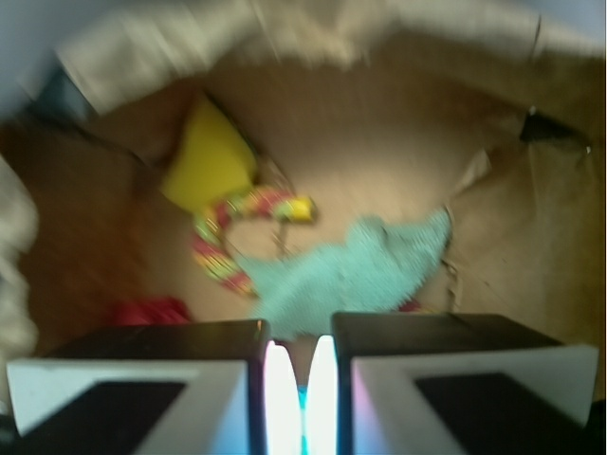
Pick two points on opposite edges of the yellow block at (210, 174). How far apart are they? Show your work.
Actual size ~ 5.5 cm
Endpoints: (196, 211), (231, 124)
Apparent size = sqrt((231 - 196)**2 + (211 - 124)**2) = 94 px
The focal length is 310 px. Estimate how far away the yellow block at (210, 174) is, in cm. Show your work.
Distance = focal length * actual size / apparent size = 310 * 5.5 / 94 = 18.1 cm
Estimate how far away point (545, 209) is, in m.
0.16
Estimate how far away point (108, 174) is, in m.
0.18
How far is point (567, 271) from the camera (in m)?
0.15
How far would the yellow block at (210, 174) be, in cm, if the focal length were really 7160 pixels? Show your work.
Distance = focal length * actual size / apparent size = 7160 * 5.5 / 94 = 418.9 cm
